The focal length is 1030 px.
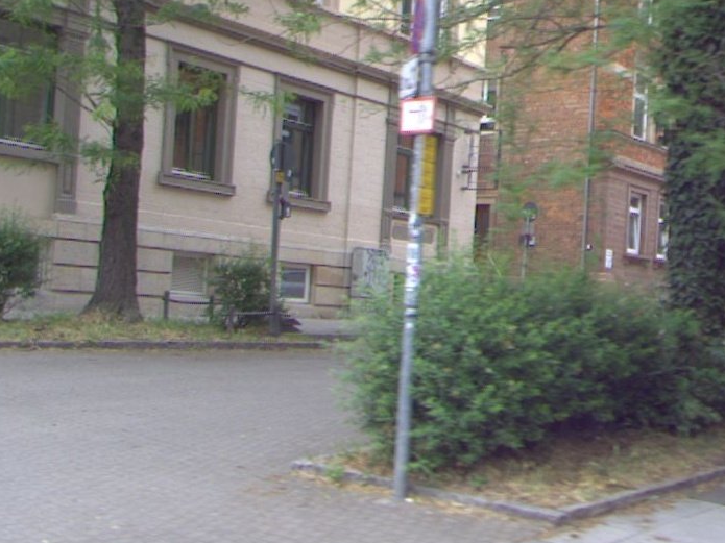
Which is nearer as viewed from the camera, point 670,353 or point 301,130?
point 670,353

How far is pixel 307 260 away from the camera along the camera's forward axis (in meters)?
20.6

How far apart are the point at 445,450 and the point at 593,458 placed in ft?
4.00

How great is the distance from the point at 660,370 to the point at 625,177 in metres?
22.9

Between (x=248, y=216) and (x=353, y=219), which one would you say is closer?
(x=248, y=216)

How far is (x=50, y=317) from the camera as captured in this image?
14016mm

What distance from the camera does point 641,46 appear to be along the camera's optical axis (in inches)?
225

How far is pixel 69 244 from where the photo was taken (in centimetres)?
1724

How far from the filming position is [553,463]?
642 cm

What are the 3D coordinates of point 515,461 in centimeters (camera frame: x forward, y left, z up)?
(633, -95, -113)

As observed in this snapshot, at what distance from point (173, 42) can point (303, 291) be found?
5.13m

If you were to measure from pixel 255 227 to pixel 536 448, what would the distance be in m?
13.8

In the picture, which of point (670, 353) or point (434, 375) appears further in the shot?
point (670, 353)

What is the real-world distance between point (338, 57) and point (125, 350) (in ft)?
32.4

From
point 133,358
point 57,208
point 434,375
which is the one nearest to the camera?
point 434,375

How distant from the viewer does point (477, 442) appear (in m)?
5.88

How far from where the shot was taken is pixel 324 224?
21140 millimetres

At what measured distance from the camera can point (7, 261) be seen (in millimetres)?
12721

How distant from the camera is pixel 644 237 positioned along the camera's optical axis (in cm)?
3044

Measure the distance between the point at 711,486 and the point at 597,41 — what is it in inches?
110

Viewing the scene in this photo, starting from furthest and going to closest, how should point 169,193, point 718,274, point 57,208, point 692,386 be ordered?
point 169,193 > point 57,208 > point 718,274 > point 692,386

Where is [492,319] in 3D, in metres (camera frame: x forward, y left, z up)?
(5.89, -0.75, -0.27)

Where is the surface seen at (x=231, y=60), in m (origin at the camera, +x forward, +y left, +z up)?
(19.40, 2.20, 3.59)
